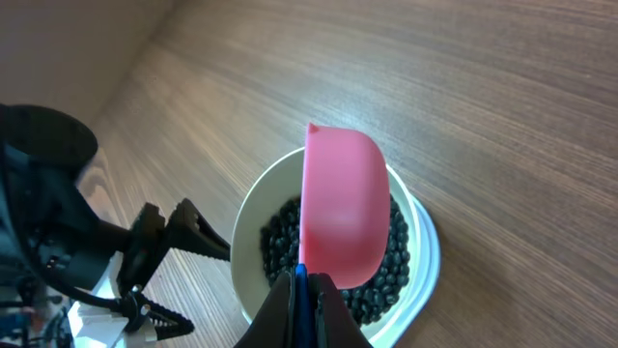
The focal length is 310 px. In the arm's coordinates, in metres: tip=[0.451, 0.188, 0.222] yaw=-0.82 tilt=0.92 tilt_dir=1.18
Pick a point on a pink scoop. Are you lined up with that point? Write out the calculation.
Pink scoop: pixel (346, 199)
Where the gripper would land if it went straight down: (422, 295)
Offset right in the image ≈ 0.006 m (measured in the arm's xy plane; from this camera angle, the point appears left of the landing spot)
Offset up in the image ≈ 0.033 m
Image right, in the arm's axes = (cos(yaw), sin(yaw)) = (cos(-0.82), sin(-0.82)) = (0.682, -0.731)
Image up, in the arm's axes = (-sin(yaw), cos(yaw)) = (0.731, 0.682)
Move = offset right × image right + offset up × image up = 0.006 × (0.682, -0.731) + 0.033 × (0.731, 0.682) = (0.028, 0.018) m
Target = tip + move = (0.451, 0.188) + (0.028, 0.018) = (0.479, 0.206) m
Distance to move = √(0.028² + 0.018²) = 0.033 m
Lined up (within 0.02 m)? 0.033 ≥ 0.02, so no
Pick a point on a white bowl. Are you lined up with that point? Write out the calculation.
White bowl: pixel (277, 185)
Where the gripper would land if it went straight down: (422, 295)
Offset right in the image ≈ -0.109 m
Offset up in the image ≈ 0.097 m
Image right, in the arm's axes = (cos(yaw), sin(yaw)) = (cos(-0.82), sin(-0.82)) = (0.682, -0.731)
Image up, in the arm's axes = (-sin(yaw), cos(yaw)) = (0.731, 0.682)
Move = offset right × image right + offset up × image up = -0.109 × (0.682, -0.731) + 0.097 × (0.731, 0.682) = (-0.003, 0.146) m
Target = tip + move = (0.451, 0.188) + (-0.003, 0.146) = (0.448, 0.334) m
Distance to move = √((-0.003)² + 0.146²) = 0.146 m
Lined up (within 0.02 m)? 0.146 ≥ 0.02, so no
